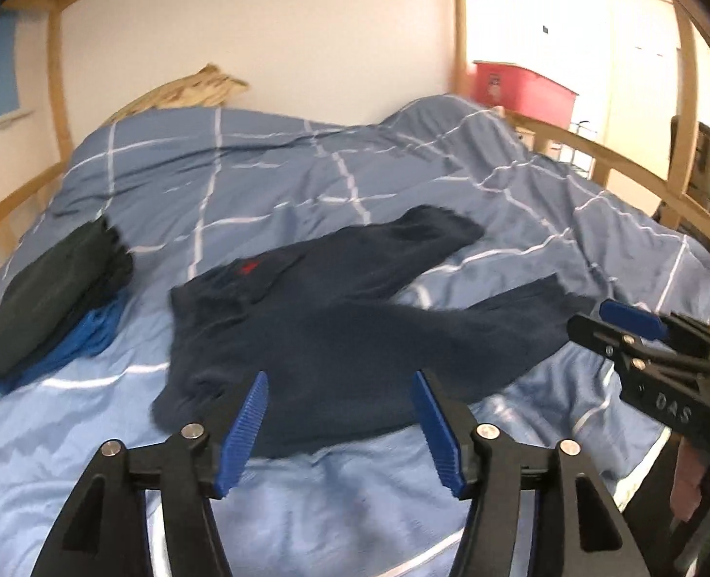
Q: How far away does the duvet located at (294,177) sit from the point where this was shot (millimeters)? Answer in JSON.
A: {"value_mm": 621}
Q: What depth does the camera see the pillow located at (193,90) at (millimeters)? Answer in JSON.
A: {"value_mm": 682}
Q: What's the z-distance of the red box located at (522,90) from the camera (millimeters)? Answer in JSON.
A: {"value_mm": 907}
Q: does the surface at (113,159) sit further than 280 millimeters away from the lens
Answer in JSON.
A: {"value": true}
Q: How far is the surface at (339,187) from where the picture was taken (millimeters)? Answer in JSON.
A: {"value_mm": 598}
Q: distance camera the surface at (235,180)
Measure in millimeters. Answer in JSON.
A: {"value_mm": 614}
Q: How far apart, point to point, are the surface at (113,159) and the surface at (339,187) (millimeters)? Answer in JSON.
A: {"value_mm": 671}
